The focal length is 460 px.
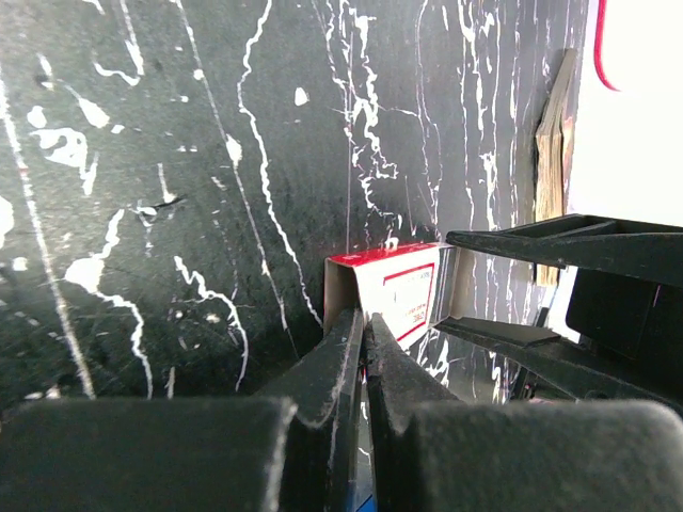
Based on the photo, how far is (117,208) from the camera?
3.23 inches

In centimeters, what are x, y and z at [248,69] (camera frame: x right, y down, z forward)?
(-2.0, -4.1, 10.2)

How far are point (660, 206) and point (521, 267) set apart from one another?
392mm

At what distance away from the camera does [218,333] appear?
0.107 meters

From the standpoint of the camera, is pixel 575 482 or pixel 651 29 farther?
pixel 651 29

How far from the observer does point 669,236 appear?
163mm

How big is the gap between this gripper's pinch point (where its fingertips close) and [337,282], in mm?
14

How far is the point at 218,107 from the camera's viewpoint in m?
0.097

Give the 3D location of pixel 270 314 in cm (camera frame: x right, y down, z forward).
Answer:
(-1.8, 1.5, 12.3)

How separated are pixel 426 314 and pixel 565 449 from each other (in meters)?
0.163

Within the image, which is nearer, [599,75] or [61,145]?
[61,145]

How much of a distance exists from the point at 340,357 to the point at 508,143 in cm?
25.6

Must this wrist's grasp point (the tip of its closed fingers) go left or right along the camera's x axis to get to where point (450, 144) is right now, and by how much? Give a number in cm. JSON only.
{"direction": "right", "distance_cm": 4.5}

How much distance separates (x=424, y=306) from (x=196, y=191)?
0.118 meters

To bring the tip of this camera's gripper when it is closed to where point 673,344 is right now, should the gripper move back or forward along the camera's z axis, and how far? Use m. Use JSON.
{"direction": "forward", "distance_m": 0.027}

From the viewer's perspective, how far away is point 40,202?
0.235ft

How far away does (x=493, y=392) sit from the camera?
0.413 metres

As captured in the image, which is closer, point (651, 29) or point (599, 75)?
point (599, 75)

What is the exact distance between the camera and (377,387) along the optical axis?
83 mm

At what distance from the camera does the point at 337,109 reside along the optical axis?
133mm

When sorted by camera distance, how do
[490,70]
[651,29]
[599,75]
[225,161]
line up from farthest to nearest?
1. [651,29]
2. [599,75]
3. [490,70]
4. [225,161]

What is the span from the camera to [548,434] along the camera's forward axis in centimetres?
3.1

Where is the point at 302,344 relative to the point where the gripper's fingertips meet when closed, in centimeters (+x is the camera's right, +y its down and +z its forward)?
(-1.8, 0.7, -1.2)

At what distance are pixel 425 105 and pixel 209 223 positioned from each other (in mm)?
116

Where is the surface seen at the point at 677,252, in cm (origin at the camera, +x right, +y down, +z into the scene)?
(12.3, -0.1, 16.0)

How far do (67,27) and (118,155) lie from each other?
0.020 metres

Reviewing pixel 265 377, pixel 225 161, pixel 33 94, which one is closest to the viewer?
pixel 33 94
